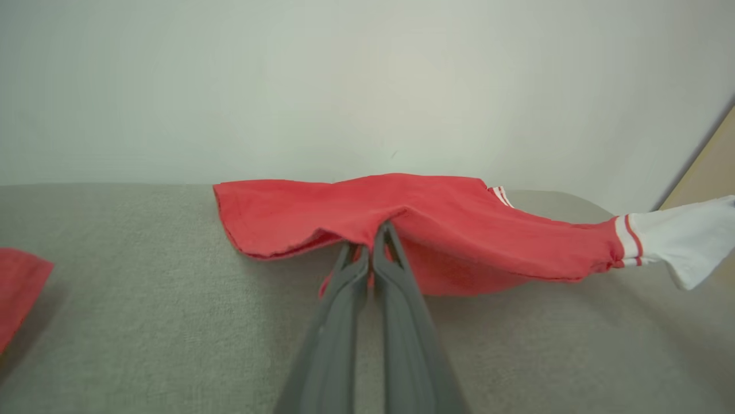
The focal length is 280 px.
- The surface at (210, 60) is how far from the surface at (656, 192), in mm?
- Approx. 1364 mm.
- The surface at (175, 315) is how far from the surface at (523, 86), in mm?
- Approx. 733 mm.
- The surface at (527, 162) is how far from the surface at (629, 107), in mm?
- Approx. 287 mm.
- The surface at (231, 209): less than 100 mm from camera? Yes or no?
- No.
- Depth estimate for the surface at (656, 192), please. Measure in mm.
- Approx. 932 mm.
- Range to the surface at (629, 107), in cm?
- Approx. 69.0 cm.
